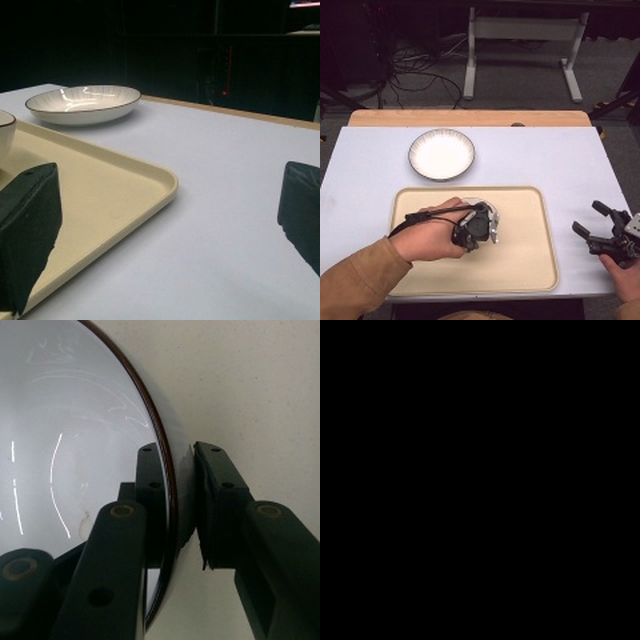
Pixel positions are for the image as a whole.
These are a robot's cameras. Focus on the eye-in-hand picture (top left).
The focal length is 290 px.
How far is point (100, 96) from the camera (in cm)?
51.9
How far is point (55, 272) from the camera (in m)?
0.17
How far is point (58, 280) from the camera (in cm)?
15.3
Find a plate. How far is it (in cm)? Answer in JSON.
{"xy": [83, 103], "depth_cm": 51.2}
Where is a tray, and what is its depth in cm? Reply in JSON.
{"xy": [95, 180], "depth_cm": 26.8}
